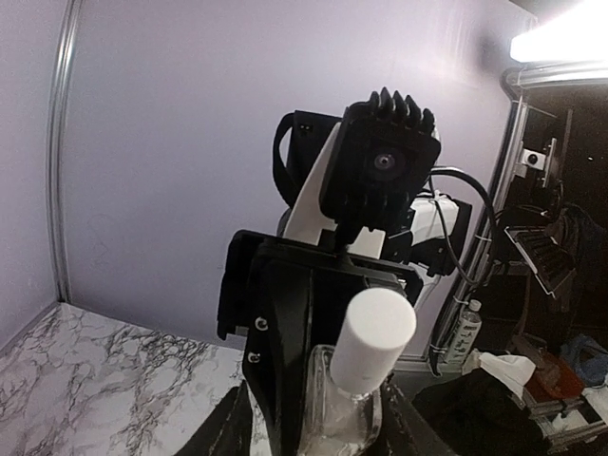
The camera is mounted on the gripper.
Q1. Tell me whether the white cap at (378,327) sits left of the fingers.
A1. no

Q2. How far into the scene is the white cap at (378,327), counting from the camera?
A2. approximately 0.068 metres

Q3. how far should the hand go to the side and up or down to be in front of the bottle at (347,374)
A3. 0.009 metres to the right, 0.022 metres up

